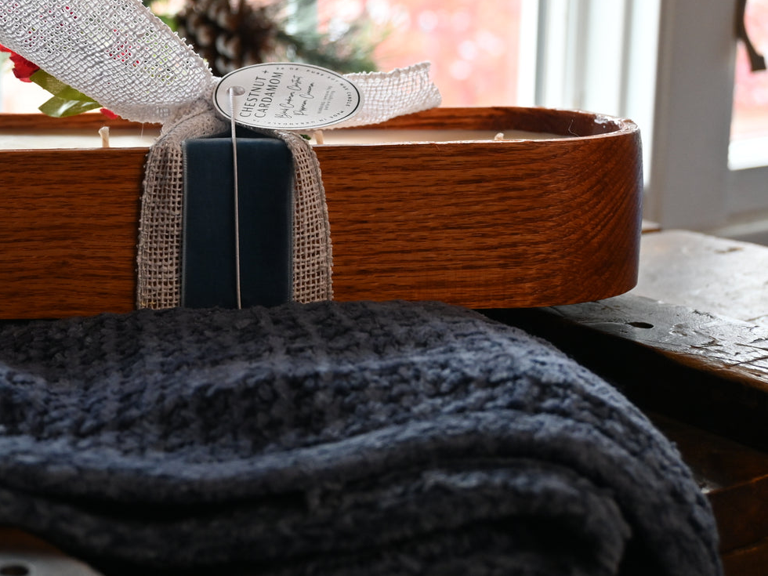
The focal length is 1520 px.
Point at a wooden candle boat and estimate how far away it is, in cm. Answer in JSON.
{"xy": [92, 215], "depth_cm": 56.6}
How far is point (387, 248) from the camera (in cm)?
57.5
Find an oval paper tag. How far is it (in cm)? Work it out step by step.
Pixel: (288, 97)
Edge pixels: (213, 93), (361, 99)
Apparent size = sqrt((361 - 213)^2 + (99 - 93)^2) = 148 px
True size: about 5.7 cm
Distance = focal length * true size / apparent size = 1520 * 5.7 / 148 = 58.5 cm
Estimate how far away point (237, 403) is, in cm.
48.8
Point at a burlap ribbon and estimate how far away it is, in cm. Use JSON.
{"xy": [164, 95], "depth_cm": 58.8}
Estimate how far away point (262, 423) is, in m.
0.484
